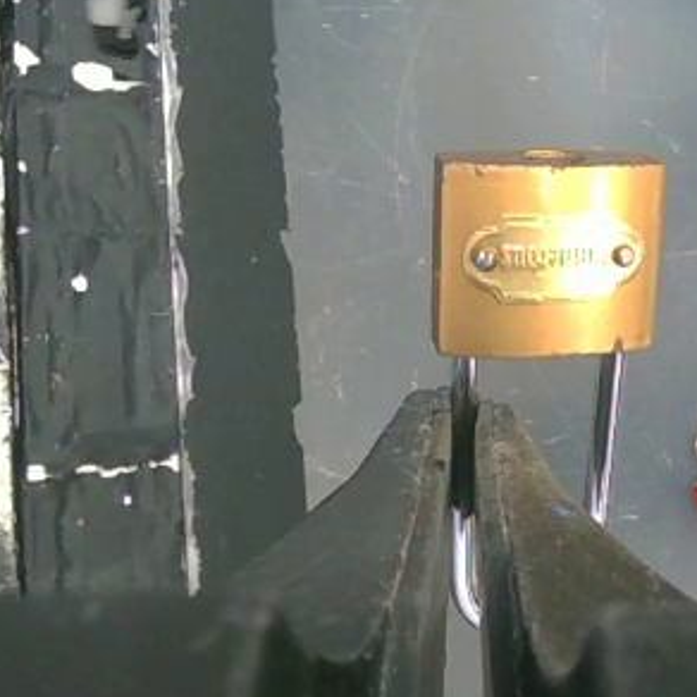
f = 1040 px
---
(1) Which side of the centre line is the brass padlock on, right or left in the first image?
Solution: right
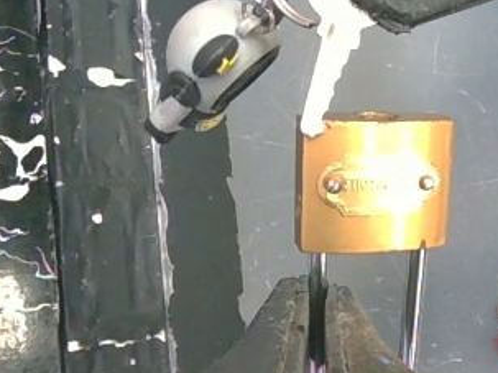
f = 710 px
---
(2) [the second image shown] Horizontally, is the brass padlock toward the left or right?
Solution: right
